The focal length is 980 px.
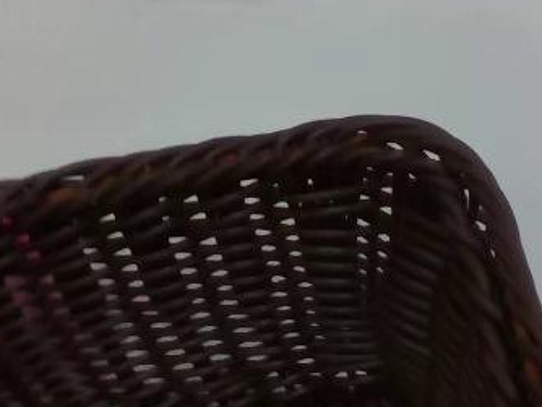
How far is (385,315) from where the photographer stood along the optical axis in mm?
361

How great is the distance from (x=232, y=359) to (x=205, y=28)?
24.1 cm

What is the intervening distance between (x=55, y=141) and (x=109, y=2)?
112mm

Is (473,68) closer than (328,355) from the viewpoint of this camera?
No

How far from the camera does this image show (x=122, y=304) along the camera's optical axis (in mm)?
342

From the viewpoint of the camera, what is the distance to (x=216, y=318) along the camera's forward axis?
35.7 cm

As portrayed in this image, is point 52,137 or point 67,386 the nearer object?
point 67,386

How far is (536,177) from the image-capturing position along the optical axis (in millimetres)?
474

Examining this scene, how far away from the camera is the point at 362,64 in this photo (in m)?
0.528

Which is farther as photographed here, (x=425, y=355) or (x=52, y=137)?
(x=52, y=137)

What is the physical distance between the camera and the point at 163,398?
0.376 meters

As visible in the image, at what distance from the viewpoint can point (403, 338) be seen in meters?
0.360

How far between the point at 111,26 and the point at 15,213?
0.881ft

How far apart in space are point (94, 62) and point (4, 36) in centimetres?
5.7

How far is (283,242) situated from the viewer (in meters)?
0.340

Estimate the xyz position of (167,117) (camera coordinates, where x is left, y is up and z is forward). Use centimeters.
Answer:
(5.3, 4.4, 50.7)

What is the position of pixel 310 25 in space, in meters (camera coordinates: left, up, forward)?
(-0.022, 0.100, 0.552)

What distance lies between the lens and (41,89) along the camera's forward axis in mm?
524

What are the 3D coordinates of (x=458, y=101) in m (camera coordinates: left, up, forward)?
(-0.098, 0.053, 0.509)

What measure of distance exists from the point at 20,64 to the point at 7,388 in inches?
9.27

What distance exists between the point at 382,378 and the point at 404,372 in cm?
1.7
